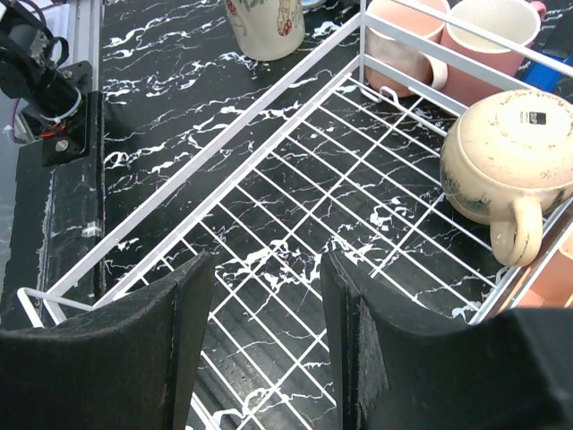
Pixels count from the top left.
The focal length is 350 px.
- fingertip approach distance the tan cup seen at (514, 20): 11 inches
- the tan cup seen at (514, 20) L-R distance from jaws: 9 inches to the right
